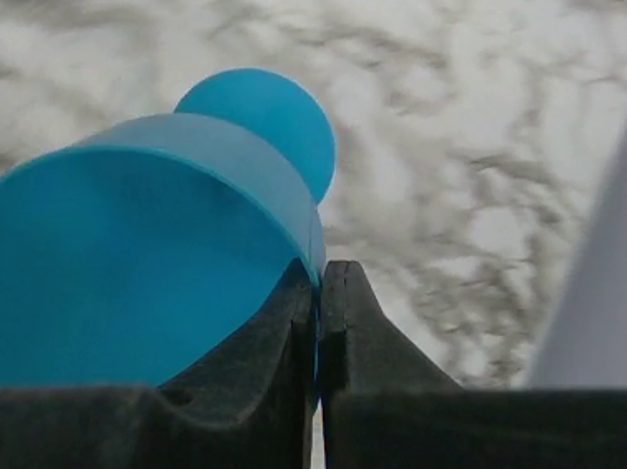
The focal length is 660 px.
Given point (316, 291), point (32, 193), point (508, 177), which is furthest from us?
point (508, 177)

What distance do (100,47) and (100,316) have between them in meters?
0.25

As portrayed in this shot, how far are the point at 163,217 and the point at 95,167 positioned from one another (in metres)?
0.03

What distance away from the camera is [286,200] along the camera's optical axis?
14.2 centimetres

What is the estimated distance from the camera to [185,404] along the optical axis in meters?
0.07

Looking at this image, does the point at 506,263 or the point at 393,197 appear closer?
the point at 393,197

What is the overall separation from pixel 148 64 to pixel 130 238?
0.24m

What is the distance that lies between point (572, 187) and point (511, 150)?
66 mm

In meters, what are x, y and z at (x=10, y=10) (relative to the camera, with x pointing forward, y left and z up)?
(0.368, 0.170, 0.126)

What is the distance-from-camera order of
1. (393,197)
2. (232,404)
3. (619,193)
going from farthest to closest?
1. (619,193)
2. (393,197)
3. (232,404)

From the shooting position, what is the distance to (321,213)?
439 millimetres

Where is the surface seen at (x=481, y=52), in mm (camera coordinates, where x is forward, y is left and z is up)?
(476, -126, 136)

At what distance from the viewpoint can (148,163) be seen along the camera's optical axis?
0.18 m

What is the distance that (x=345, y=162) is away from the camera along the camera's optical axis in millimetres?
442

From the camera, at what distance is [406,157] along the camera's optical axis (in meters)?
0.46

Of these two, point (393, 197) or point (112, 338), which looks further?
point (393, 197)

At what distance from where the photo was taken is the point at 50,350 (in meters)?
0.17

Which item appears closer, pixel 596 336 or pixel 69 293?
pixel 69 293

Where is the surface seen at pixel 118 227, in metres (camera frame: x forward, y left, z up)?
(0.182, 0.053, 0.002)

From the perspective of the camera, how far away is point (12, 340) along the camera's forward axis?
15.8 centimetres

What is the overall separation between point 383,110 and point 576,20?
7.61 inches

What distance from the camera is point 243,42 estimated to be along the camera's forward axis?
0.41 m

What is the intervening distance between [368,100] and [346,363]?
14.81 inches
